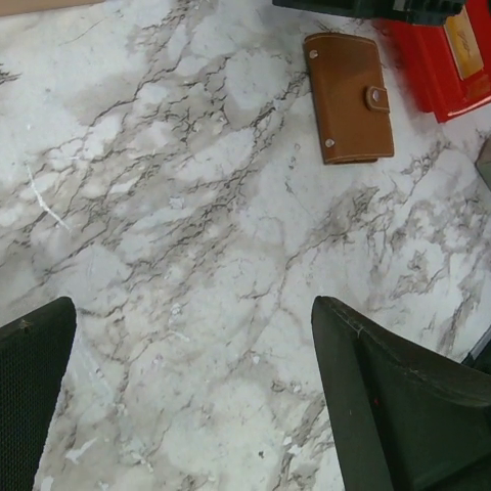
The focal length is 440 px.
- which is nearer, the red bin or the brown card holder
- the brown card holder
- Sanity check: how long is the brown card holder really? Give it in cm.
- 10.8 centimeters
